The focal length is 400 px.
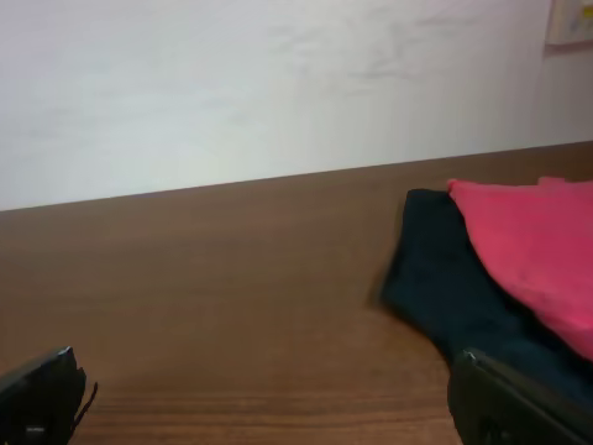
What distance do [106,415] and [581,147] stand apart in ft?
2.224

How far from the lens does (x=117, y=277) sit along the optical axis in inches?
17.28

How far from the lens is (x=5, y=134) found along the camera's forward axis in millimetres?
575

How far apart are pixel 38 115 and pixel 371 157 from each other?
0.504 meters

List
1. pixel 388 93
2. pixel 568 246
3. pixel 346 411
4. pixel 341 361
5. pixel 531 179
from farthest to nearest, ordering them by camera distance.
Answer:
pixel 388 93 > pixel 531 179 > pixel 568 246 > pixel 341 361 > pixel 346 411

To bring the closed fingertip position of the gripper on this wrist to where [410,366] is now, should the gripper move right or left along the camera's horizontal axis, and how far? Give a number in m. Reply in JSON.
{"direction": "right", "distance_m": 0.091}

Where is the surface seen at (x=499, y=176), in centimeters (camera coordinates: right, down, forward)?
(26.8, -6.2, 55.3)

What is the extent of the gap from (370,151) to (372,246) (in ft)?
0.730

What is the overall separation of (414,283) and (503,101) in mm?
381

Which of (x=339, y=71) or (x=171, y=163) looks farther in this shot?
(x=171, y=163)

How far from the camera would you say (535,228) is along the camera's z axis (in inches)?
16.30

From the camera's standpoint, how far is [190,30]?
0.523m

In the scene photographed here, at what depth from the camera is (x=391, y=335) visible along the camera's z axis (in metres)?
0.330

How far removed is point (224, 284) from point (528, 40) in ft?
1.667

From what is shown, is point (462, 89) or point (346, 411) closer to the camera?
point (346, 411)

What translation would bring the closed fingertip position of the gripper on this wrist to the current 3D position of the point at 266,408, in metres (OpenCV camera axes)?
(-0.014, 0.096, 0.186)

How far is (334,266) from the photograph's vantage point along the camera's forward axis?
1.371ft

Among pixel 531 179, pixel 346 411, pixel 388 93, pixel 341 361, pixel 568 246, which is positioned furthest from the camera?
pixel 388 93

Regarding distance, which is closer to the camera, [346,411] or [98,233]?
[346,411]

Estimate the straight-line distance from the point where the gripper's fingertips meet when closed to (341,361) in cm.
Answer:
23.2

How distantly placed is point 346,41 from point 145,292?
0.410 m

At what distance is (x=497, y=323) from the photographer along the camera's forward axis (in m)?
0.310

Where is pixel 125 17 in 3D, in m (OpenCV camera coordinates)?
(-0.227, -0.271, 0.511)

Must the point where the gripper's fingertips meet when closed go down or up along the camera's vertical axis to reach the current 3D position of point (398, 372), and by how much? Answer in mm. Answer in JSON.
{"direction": "down", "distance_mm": 75}

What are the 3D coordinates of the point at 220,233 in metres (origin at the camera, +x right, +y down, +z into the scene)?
(-0.096, 0.013, 0.501)

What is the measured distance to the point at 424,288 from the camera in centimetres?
34.5

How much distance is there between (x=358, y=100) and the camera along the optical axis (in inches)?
22.81
